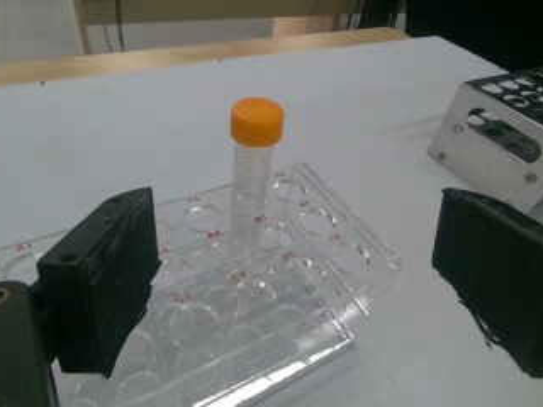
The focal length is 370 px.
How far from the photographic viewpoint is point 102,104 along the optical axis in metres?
0.352

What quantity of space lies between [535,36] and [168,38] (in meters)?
1.824

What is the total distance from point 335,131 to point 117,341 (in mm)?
329

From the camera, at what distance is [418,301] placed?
23.8 cm

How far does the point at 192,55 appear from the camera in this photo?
0.503m

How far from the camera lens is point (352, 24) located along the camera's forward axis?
5.749ft

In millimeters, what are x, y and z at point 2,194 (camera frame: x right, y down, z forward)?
(-192, -7, 254)

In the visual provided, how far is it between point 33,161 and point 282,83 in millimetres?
270

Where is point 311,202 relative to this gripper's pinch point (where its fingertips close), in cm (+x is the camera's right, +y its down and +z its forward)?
(1.4, -0.2, 7.3)

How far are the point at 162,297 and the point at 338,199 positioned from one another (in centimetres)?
9.6

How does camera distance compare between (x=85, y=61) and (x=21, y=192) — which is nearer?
(x=21, y=192)

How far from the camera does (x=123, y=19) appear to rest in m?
1.392

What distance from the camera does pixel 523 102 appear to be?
302 millimetres

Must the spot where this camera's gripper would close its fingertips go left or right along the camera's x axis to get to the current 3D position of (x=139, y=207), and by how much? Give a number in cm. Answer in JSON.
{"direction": "left", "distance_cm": 3.6}

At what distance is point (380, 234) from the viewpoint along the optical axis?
0.275 meters

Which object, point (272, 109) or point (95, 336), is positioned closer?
point (95, 336)

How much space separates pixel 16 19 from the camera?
2178 mm

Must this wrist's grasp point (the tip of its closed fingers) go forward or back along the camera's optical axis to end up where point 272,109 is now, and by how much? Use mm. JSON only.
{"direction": "forward", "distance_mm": 33}

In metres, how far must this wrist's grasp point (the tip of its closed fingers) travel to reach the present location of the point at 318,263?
0.056

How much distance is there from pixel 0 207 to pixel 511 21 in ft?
4.361

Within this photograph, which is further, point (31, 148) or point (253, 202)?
point (31, 148)

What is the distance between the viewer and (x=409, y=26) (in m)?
1.461

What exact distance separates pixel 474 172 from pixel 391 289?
0.506 ft

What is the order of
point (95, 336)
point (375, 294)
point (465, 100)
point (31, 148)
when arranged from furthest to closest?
1. point (465, 100)
2. point (31, 148)
3. point (375, 294)
4. point (95, 336)

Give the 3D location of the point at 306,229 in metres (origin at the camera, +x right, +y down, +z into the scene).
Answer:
(0.016, 0.012, 0.173)

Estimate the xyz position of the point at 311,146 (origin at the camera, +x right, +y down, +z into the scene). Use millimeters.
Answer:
(37, -53, 346)

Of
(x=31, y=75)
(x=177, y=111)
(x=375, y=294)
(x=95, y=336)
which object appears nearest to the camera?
(x=95, y=336)
